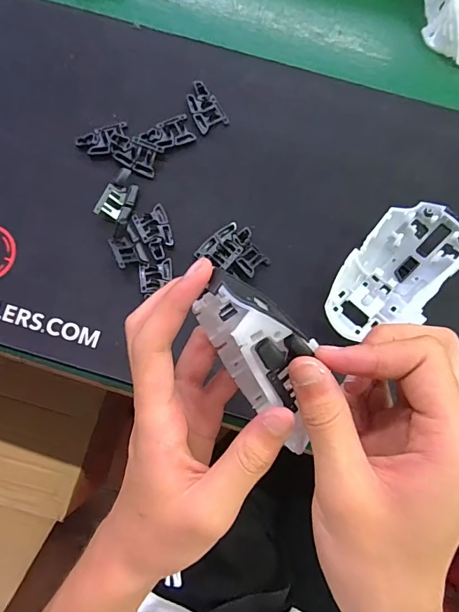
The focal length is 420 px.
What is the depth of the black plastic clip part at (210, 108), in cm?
35.2
